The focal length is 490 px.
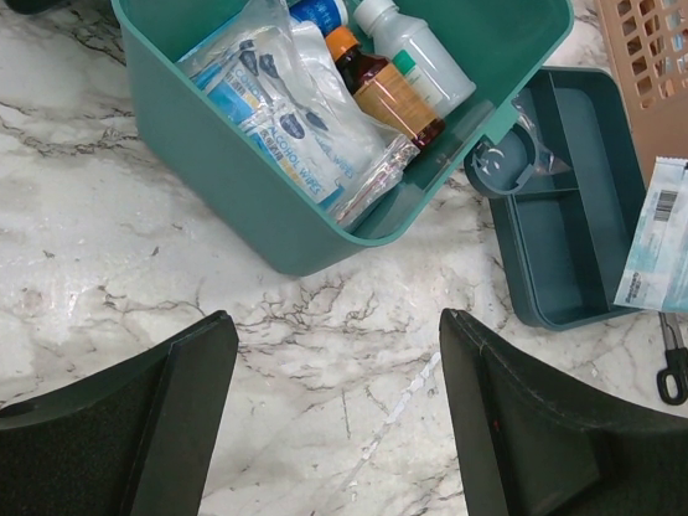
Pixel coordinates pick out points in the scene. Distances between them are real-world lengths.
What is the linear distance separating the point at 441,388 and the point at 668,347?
0.240 meters

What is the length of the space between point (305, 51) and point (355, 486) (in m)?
0.264

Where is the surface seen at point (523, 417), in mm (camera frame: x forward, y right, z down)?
(77, 29, 26)

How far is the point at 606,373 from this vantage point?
0.397m

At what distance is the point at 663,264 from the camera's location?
0.304m

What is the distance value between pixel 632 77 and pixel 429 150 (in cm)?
26.6

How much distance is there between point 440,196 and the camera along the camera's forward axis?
37.2cm

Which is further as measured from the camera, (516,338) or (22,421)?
(516,338)

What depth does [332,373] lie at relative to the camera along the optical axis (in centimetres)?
31.7

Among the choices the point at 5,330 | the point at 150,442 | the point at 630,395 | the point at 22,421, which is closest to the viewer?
the point at 22,421

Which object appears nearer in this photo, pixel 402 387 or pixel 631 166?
pixel 402 387

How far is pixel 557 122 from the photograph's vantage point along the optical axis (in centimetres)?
40.5

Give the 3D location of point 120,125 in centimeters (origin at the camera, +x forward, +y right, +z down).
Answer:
(30.0, -13.6, -8.1)

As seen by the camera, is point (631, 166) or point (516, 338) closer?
point (516, 338)

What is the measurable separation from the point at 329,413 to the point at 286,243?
0.398 ft

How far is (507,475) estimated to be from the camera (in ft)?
0.279

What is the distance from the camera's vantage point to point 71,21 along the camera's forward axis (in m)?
0.302

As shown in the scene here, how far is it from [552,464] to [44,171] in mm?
304

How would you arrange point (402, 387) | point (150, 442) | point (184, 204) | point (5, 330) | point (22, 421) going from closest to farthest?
point (22, 421), point (150, 442), point (5, 330), point (184, 204), point (402, 387)

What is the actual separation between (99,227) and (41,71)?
0.100 metres

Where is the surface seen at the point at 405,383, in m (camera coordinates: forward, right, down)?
(0.333, 0.043, 0.087)

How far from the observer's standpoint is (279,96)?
0.244m

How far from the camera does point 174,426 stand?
0.327ft
